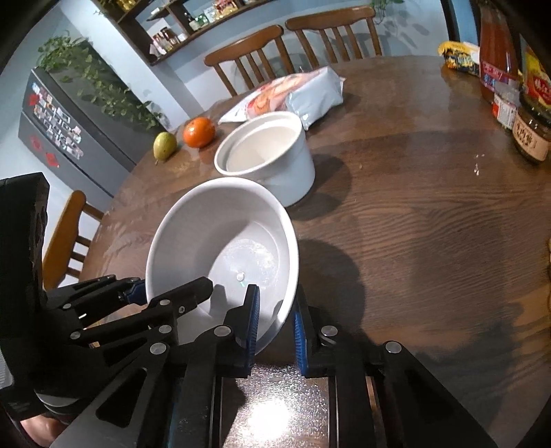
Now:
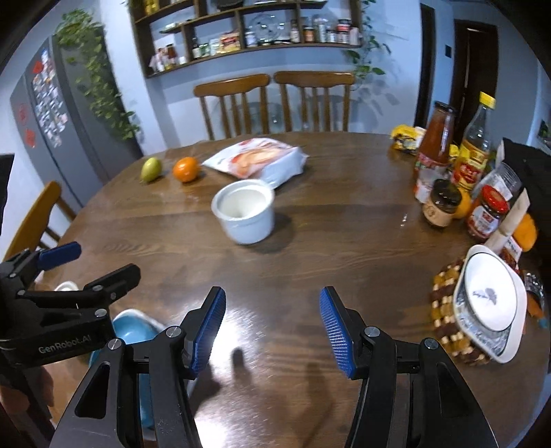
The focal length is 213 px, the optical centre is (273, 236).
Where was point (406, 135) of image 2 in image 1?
[457, 50]
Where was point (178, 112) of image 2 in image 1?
[198, 87]
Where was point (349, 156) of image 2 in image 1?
[398, 78]
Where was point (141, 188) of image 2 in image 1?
[158, 169]
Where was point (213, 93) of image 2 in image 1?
[227, 58]
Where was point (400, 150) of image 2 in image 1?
[454, 69]
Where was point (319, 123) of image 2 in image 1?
[351, 60]
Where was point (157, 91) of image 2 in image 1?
[168, 75]
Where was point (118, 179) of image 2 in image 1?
[138, 167]
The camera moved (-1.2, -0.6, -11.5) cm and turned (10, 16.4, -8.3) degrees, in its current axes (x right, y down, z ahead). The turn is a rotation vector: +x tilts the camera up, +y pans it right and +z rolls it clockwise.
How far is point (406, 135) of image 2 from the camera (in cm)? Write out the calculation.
Same point in image 1: (457, 50)
Lens distortion: too large to triangulate
Estimated depth ≈ 41.8 cm
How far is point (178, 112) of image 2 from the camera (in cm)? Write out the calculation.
Same point in image 1: (198, 87)
Lens distortion: too large to triangulate
Estimated depth ≈ 120.5 cm
